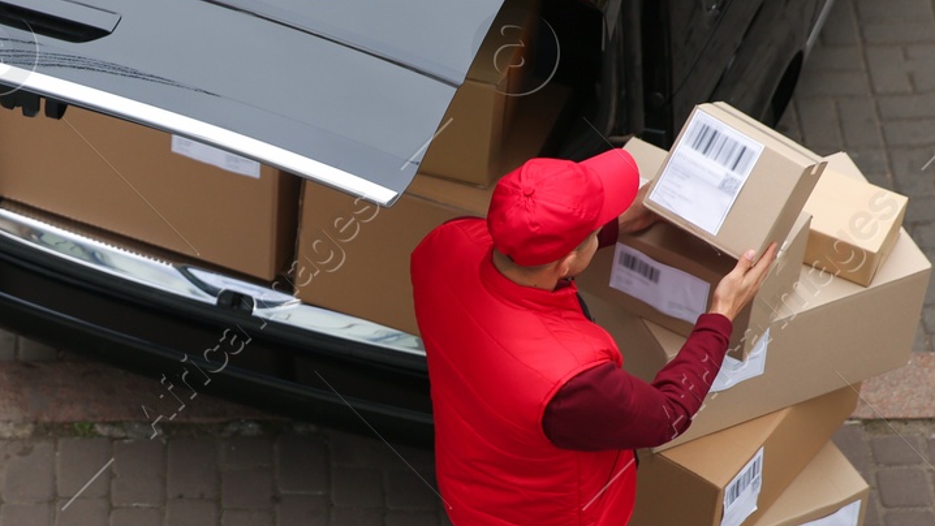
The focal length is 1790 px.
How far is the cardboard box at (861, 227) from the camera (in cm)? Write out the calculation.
Endpoints: (853, 164), (808, 265)
True span ≈ 25.2 cm
Span in the image = sqrt((853 - 808)^2 + (265 - 164)^2) = 111 px
Distance from the camera = focal length * true span / span in the image = 1790 * 25.2 / 111 = 406.4 cm
